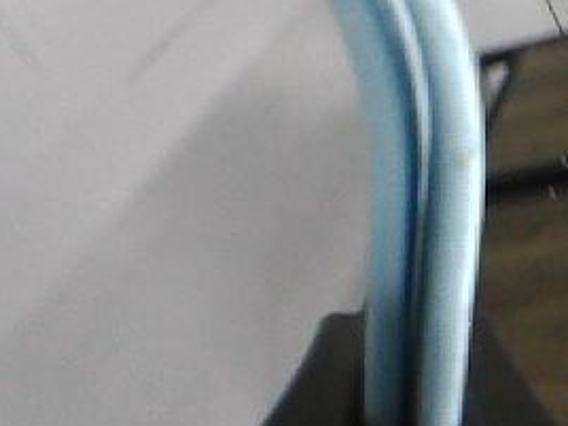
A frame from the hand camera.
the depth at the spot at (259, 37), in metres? Approximately 1.873 metres.
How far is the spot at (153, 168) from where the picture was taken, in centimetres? The depth is 158.6 centimetres.
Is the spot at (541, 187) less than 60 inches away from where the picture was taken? no
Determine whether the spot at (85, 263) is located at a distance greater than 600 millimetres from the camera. yes
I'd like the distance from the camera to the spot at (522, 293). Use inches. I'd say 69.0 inches.
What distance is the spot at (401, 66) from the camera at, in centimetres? Somewhere near 8.9 centimetres.
